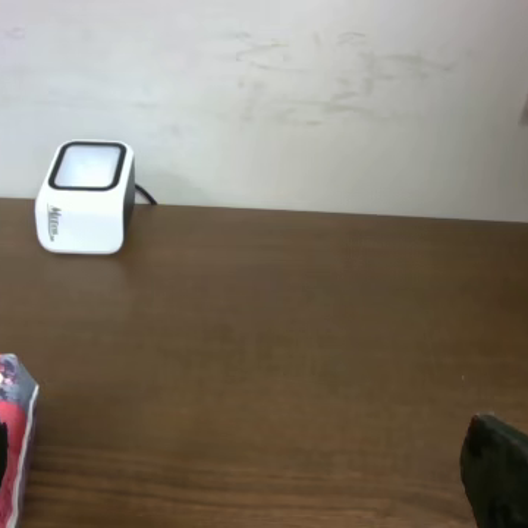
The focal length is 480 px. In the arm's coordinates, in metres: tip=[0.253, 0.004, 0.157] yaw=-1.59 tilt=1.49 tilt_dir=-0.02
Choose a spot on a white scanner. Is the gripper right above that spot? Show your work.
White scanner: at (84, 204)
Spot straight below the gripper: below the picture
Gap right in the picture ≈ -0.147 m
Gap up in the picture ≈ 0.381 m
Picture right, in the arm's axes = (cos(yaw), sin(yaw)) = (cos(-1.59), sin(-1.59)) = (-0.019, -1.000)
Picture up, in the arm's axes = (-sin(yaw), cos(yaw)) = (1.000, -0.019)
Move = gap right × picture right + gap up × picture up = -0.147 × (-0.019, -1.000) + 0.381 × (1.000, -0.019) = (0.384, 0.140) m
Target = tip + move = (0.253, 0.004) + (0.384, 0.140) = (0.637, 0.144) m
Length of the move = √(0.384² + 0.140²) = 0.409 m
Lined up (within 0.02 m)? 0.409 ≥ 0.02, so no
